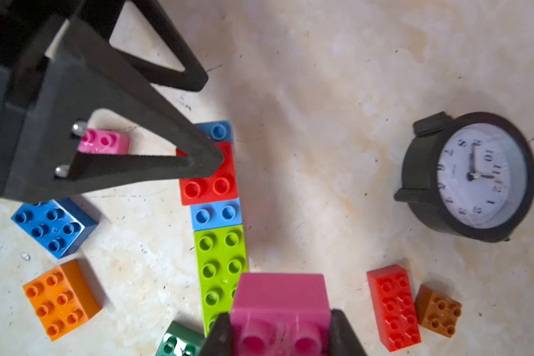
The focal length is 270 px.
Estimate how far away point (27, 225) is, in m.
0.22
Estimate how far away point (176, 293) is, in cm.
24.9
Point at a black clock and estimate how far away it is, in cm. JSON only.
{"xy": [467, 189], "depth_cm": 25.5}
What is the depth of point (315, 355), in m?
0.08
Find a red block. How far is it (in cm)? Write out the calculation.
Pixel: (397, 327)
Edges: (374, 312), (414, 303)
Apparent size = √((414 - 374)² + (312 - 303)²) = 41 px
True size ≈ 3.6 cm
Depth = focal length · true size / apparent size = 270 · 3.6 / 41 = 23.7 cm
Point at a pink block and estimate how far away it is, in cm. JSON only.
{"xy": [281, 312], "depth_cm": 8.7}
